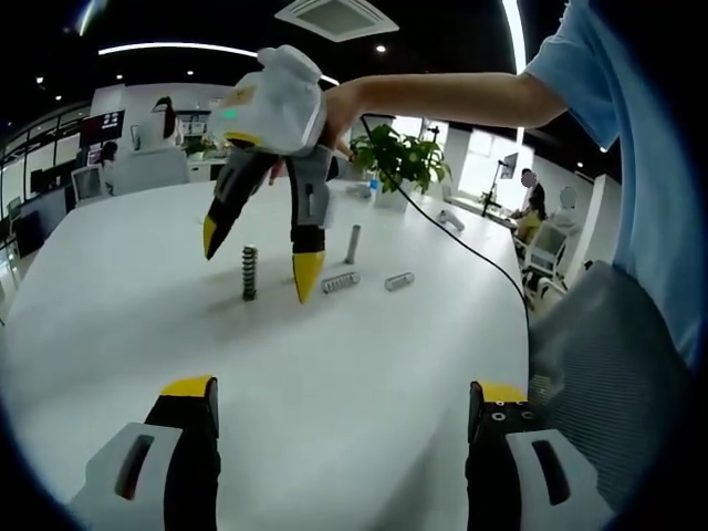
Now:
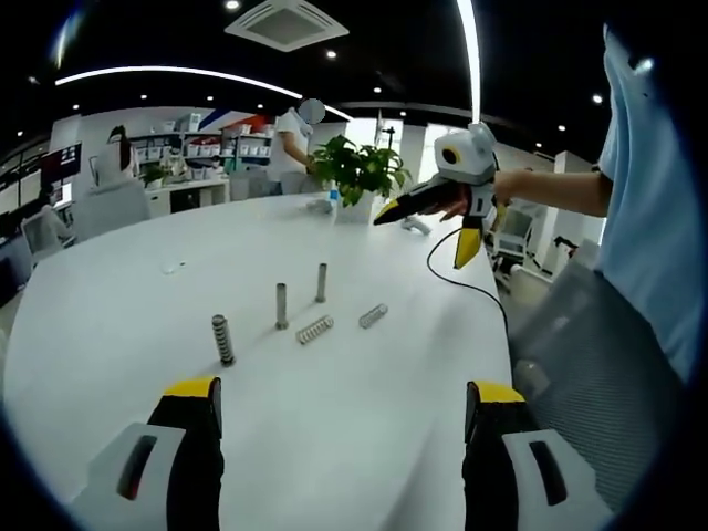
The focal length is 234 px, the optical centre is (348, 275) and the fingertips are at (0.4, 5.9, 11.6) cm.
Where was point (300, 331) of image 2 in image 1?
[326, 280]
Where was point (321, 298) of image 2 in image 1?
[350, 260]
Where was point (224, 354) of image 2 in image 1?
[247, 286]
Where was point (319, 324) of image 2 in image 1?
[345, 277]
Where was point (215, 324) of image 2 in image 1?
[245, 253]
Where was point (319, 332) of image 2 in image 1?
[344, 285]
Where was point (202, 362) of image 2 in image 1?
[223, 298]
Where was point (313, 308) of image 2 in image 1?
[341, 266]
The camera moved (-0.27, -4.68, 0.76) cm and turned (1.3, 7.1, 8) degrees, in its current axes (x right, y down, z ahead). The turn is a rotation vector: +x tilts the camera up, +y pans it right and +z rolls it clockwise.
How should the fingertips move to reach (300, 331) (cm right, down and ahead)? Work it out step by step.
In image 1: (326, 280)
Lens distortion: small
Without the rotation = (326, 280) rotated by (-1.3, -7.1, -8) degrees = (298, 291)
Parallax in y = 291 - 331 = -40 px
Pixels from centre = 291 - 275 = 16 px
Depth = (focal length * move down - pixels from centre * move ahead) / parallax = (234 * (-4.68) - 16 * 0.76) / (-40) = (-1095.12 - 12.16) / (-40) = -1107.28 / (-40) = 27.7 cm
Right of the camera ≈ -5.9 cm
Down from the camera ≈ 6.8 cm
Offset = (right, down, depth) - fingertips = (-5.9, 6.8, 27.7) - (0.4, 5.9, 11.6) = (-6.3, 0.9, 16.1) cm
Between the fingers? no
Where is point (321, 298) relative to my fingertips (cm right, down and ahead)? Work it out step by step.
In image 1: (350, 260)
Lens distortion: small
Without the rotation = (350, 260) rotated by (-1.3, -7.1, -8) degrees = (319, 267)
Parallax in y = 267 - 298 = -31 px
Pixels from centre = 267 - 275 = -8 px
Depth = (focal length * move down - pixels from centre * move ahead) / parallax = (234 * (-4.68) - (-8) * 0.76) / (-31) = (-1095.12 - (-6.08)) / (-31) = -1089.04 / (-31) = 35.1 cm
Right of the camera = (x - centre x) * depth / focal length = (321 - 348) * 35.1 / 234 = -4.0 cm
Down from the camera = (y - centre y) * depth / focal length = (298 - 275) * 35.1 / 234 = 3.5 cm
Offset = (right, down, depth) - fingertips = (-4.0, 3.5, 35.1) - (0.4, 5.9, 11.6) = (-4.4, -2.4, 23.5) cm
Between the fingers? no
